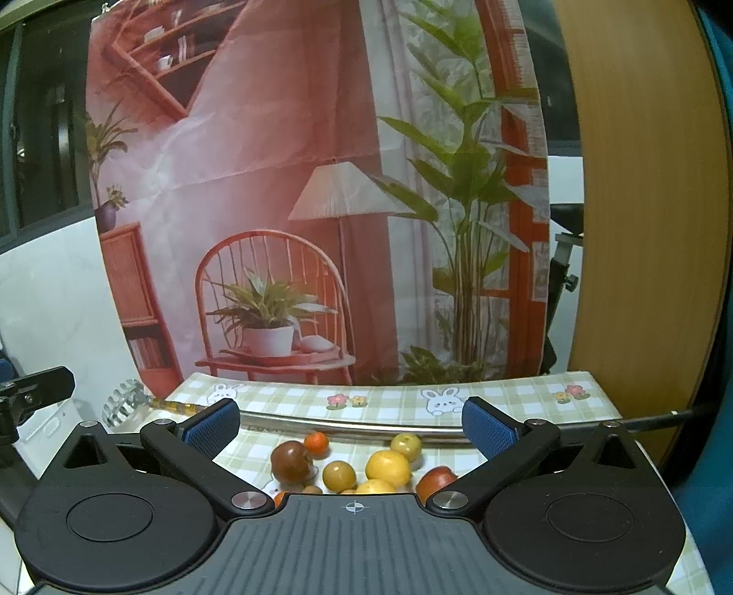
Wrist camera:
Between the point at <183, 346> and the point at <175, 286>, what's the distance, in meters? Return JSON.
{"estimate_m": 0.184}

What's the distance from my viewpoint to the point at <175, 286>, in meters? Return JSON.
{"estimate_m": 0.851}

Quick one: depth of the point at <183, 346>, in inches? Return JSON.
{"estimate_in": 36.4}

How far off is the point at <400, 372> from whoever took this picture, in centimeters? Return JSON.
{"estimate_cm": 88.3}

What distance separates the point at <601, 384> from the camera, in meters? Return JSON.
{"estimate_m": 0.560}

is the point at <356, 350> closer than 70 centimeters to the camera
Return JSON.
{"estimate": false}

